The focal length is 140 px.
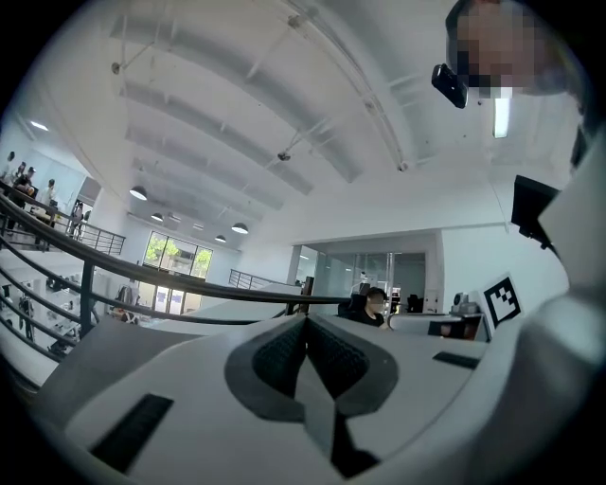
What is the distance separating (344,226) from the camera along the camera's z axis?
2.971 metres

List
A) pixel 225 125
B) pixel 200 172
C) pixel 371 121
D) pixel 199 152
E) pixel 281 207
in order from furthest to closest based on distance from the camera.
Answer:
pixel 281 207 > pixel 200 172 > pixel 199 152 > pixel 225 125 > pixel 371 121

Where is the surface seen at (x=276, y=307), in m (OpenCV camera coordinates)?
(-0.563, 1.314, 2.730)

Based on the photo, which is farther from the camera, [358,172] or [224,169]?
[224,169]

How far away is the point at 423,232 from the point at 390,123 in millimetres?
1789

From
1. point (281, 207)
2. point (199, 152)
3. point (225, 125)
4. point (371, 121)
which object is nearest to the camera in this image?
point (371, 121)

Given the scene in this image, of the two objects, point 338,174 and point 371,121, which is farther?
point 338,174

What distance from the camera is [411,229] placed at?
6.408ft

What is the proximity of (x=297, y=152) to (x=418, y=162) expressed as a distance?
2.433 m

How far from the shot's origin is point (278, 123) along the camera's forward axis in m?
2.219

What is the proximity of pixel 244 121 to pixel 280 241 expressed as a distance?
340.3 cm

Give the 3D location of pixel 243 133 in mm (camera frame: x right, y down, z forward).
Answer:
(-1305, -2401, 2526)

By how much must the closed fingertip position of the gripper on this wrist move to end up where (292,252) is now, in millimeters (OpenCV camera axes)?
(-369, 244, 4308)

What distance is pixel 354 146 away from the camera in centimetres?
238.9

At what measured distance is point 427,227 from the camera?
69.53 inches

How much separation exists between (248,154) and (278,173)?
0.908 metres

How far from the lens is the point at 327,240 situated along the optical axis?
3.295 metres

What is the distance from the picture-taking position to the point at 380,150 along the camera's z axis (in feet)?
7.414

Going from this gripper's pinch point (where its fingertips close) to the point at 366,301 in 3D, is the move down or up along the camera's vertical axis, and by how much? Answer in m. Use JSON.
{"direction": "down", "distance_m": 0.569}

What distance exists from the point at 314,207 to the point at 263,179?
180.0cm

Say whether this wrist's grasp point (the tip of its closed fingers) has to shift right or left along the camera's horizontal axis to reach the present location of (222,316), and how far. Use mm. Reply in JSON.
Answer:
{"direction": "left", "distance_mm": 1286}

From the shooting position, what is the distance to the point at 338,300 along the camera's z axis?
1.648 meters

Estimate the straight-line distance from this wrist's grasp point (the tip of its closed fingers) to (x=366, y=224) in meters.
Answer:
2.791

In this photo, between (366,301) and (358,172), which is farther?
(358,172)

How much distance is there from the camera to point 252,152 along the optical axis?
9.821 ft

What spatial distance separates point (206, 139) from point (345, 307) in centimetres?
447.4

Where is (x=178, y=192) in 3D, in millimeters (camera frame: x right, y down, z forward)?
(-4986, -2003, 4435)
